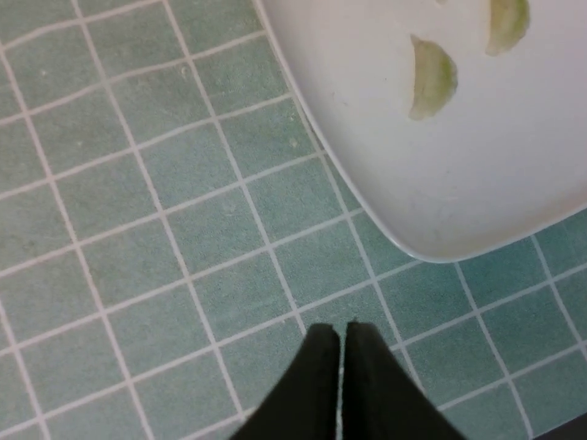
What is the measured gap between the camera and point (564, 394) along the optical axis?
30.3 cm

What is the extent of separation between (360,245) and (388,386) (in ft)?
0.741

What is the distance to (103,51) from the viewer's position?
12.71 inches

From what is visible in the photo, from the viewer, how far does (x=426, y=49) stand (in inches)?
12.73

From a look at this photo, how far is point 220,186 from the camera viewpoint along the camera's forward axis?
313 mm

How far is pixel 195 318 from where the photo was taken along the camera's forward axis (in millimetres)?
304

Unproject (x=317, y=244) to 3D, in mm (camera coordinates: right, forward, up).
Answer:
(14, 310, -14)

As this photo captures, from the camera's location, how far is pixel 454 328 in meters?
0.306

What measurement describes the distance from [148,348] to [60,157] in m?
0.115

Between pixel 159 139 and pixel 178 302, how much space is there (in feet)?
0.301

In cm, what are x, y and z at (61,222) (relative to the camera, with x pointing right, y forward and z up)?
(-12.5, 31.0, -0.1)

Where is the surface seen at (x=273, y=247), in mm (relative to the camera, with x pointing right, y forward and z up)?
(-11, 310, -16)

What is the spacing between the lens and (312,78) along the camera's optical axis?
315 millimetres

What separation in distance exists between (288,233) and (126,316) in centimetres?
9.7

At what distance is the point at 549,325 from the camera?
308 millimetres

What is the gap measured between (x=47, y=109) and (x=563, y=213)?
0.293 m

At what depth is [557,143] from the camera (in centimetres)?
31.8

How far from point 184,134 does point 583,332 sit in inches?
10.00
